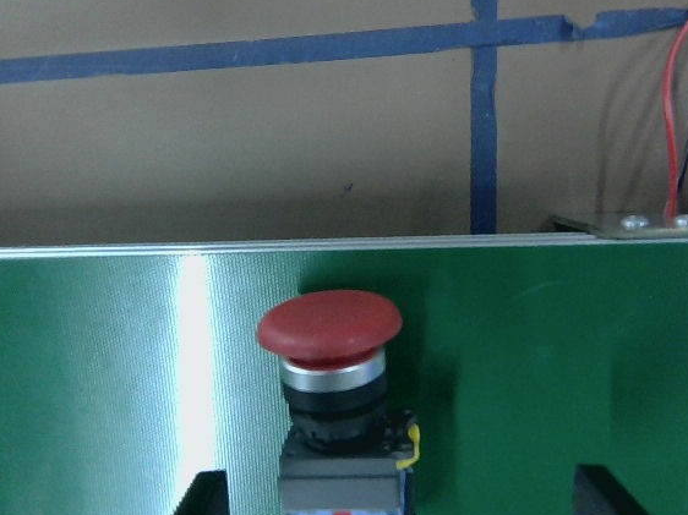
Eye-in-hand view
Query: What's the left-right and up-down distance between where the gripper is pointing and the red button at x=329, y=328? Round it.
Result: left: 2 cm, up: 5 cm
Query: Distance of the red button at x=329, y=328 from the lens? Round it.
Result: 15 cm
